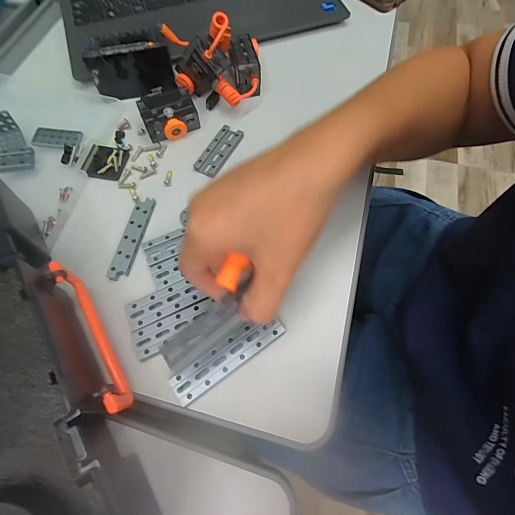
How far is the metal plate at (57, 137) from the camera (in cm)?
35.5
